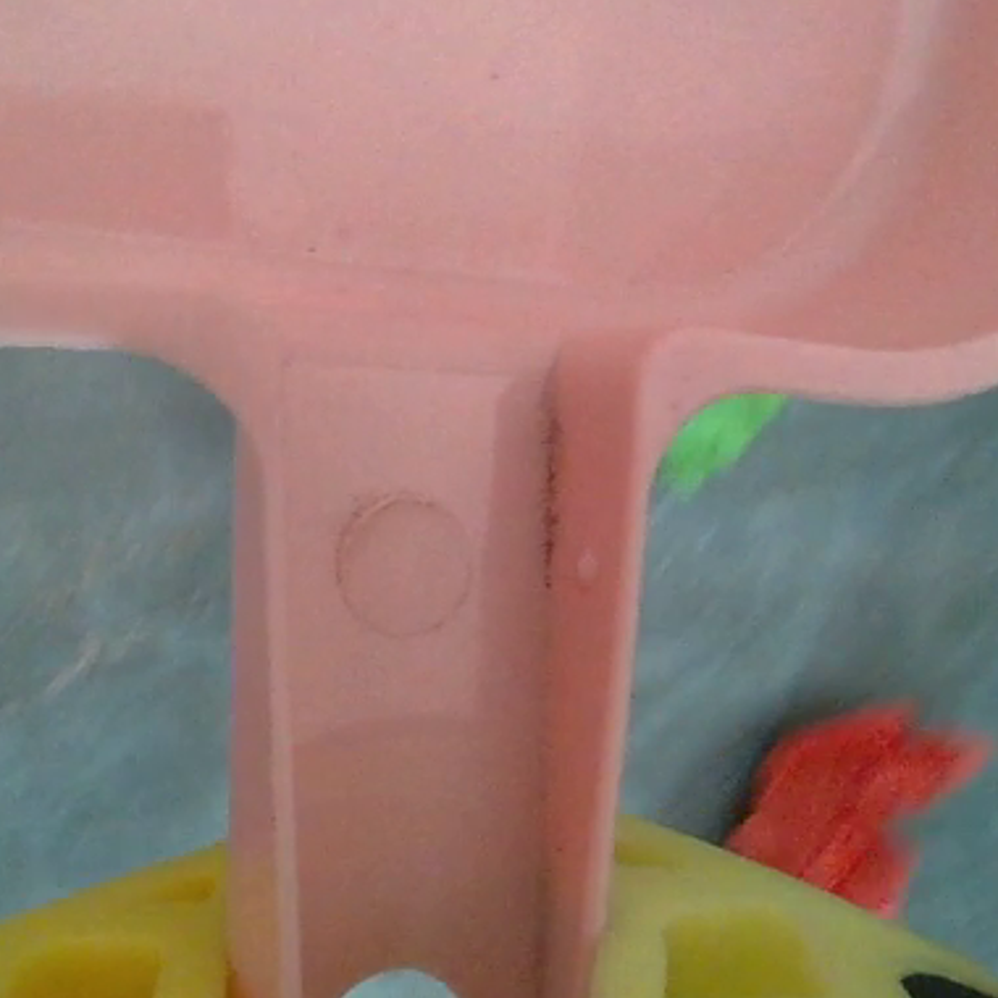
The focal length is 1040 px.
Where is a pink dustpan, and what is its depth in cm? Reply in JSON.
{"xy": [484, 161], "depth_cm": 11.7}
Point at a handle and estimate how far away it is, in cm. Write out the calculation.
Pixel: (413, 726)
Edge pixels: (426, 970), (446, 375)
Apparent size = sqrt((446 - 426)^2 + (970 - 375)^2) = 595 px
Real size ≈ 4.3 cm
Depth = focal length * real size / apparent size = 1040 * 4.3 / 595 = 7.5 cm
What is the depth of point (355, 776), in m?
0.072
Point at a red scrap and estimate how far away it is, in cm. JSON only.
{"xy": [833, 786], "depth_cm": 24.6}
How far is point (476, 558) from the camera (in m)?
0.072
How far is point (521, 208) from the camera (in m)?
0.117
